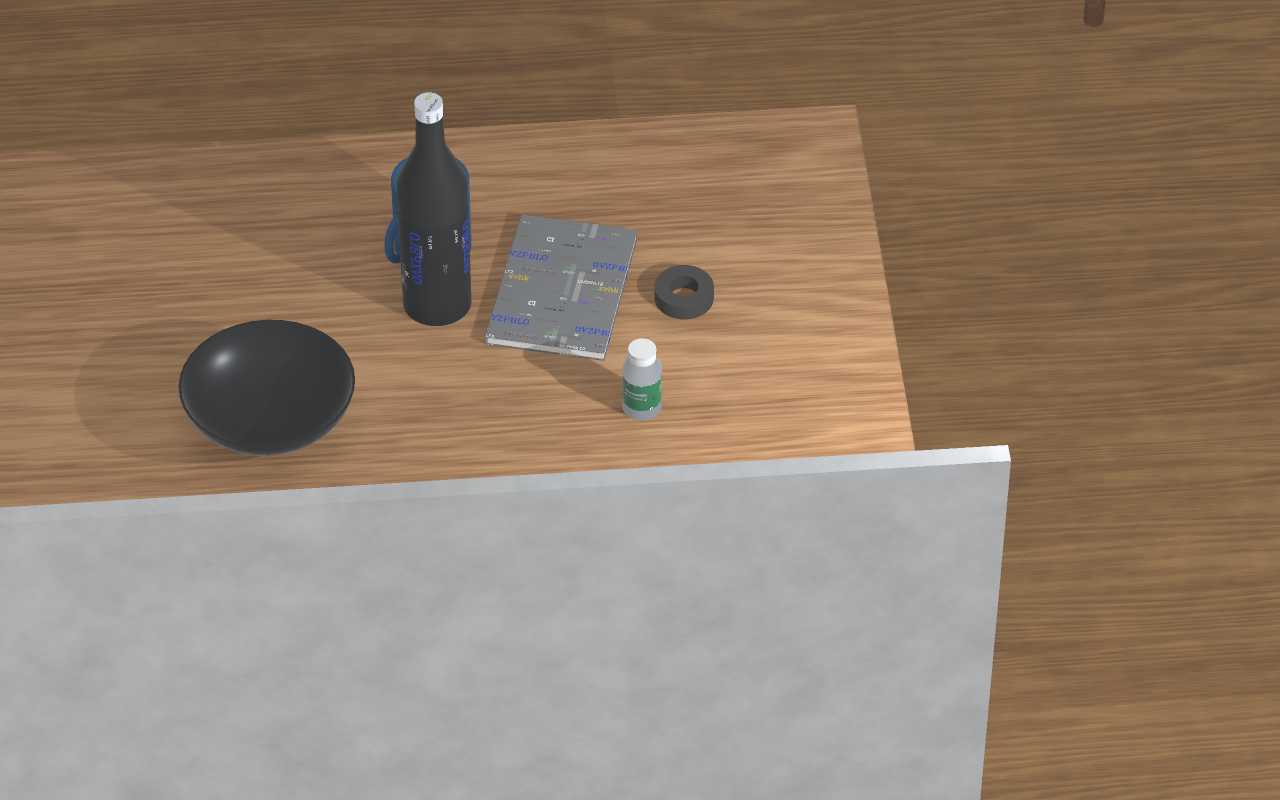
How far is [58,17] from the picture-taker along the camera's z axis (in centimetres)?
634.4

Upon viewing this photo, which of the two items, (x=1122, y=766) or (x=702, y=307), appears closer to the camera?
(x=702, y=307)

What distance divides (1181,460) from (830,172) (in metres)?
0.837

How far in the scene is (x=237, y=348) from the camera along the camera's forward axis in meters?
4.935

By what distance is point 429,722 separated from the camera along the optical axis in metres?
4.430

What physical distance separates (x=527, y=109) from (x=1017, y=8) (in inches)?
28.08

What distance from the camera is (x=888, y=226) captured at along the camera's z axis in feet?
19.890

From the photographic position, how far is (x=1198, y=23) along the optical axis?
634.0 cm

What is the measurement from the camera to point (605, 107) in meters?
6.220

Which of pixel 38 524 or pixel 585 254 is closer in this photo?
pixel 38 524

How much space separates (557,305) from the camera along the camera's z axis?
5005 mm

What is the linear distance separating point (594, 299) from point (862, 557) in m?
0.796

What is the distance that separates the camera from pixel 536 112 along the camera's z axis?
244.61 inches

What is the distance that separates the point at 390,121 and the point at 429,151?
54.03 inches

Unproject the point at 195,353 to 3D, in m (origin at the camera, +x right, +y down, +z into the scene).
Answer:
(-0.479, -0.050, 4.900)

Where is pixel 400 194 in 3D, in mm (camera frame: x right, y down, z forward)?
(-257, -221, 4881)
